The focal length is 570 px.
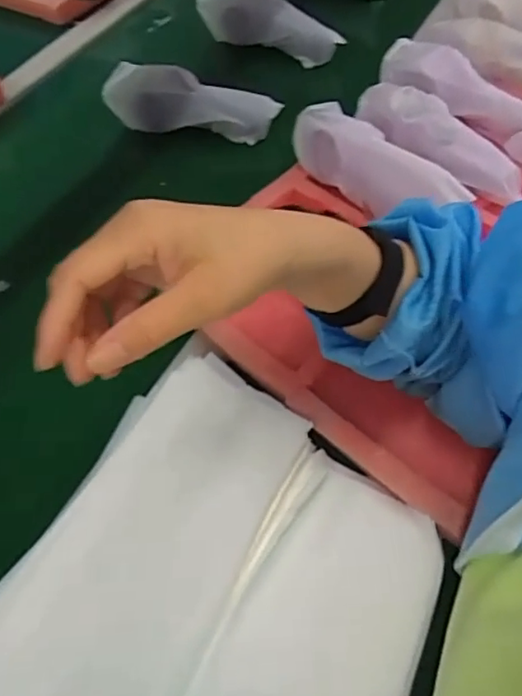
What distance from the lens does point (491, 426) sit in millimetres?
376

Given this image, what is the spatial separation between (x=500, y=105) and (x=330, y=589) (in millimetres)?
486

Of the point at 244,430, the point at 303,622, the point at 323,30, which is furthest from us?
the point at 323,30

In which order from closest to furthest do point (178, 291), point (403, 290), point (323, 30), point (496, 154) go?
point (178, 291) → point (403, 290) → point (496, 154) → point (323, 30)

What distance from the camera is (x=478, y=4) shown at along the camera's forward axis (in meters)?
0.65

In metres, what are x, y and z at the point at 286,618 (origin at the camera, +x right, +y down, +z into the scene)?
(0.017, 0.169, 0.384)

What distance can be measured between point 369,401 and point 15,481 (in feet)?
0.93

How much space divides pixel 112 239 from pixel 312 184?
34.4 cm

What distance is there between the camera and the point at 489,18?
633mm

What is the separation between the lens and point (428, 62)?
0.57 metres

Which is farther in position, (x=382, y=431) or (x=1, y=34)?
(x=1, y=34)

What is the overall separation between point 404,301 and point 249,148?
0.39 m

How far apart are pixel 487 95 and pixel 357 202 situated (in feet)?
0.63

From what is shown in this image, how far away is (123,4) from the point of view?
2.620 ft

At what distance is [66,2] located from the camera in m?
0.76

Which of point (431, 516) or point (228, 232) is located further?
point (431, 516)

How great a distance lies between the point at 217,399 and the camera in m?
0.44

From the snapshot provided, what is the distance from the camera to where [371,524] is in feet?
1.32

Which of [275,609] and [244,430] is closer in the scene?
[275,609]

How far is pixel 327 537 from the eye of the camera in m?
0.40

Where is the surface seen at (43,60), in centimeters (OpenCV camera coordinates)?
(-29.9, -39.5, 74.3)

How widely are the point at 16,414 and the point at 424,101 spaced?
48.2cm

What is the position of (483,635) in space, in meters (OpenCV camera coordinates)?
(0.101, 0.128, 0.272)
